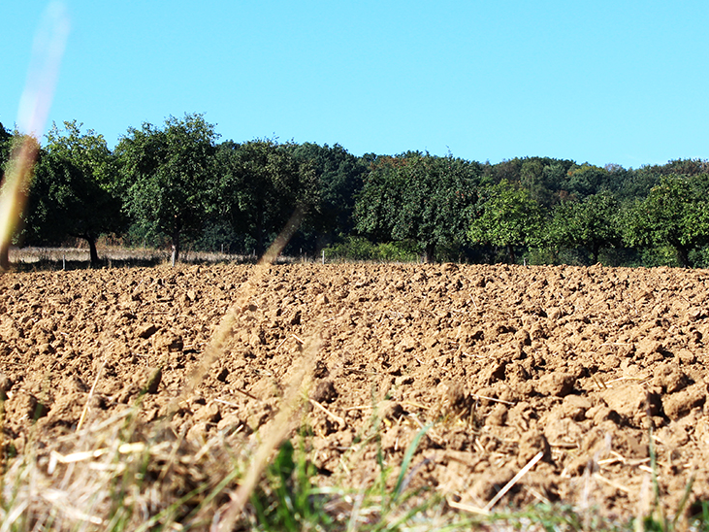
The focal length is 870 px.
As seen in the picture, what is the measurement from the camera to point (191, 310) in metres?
10.5

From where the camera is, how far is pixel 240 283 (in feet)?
45.0

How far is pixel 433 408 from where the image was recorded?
5.31 metres

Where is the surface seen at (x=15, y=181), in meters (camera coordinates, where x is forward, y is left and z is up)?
(26.30, 10.39, 2.60)

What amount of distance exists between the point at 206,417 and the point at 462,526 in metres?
3.01

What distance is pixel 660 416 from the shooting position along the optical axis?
17.3 ft

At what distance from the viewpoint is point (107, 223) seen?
3217 cm

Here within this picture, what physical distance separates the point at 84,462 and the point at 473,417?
9.74ft

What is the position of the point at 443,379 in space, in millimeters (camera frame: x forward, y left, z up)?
(6182, -634, -804)

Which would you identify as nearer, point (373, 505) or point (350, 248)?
point (373, 505)

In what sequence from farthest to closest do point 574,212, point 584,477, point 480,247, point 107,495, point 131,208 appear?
point 480,247 > point 574,212 > point 131,208 > point 584,477 > point 107,495

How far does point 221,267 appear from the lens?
786 inches

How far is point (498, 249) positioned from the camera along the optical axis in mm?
55827

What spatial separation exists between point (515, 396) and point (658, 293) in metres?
6.99

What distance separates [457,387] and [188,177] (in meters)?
31.0

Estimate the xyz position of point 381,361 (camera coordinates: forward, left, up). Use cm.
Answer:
(688, -21, -76)

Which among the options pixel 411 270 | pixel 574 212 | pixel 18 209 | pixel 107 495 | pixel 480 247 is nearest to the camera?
pixel 107 495

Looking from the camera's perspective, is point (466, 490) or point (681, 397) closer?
point (466, 490)

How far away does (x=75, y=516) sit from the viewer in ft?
7.32

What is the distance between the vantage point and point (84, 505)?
2296 mm

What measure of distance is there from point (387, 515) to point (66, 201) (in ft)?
95.3

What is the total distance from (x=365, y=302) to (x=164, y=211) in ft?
80.8
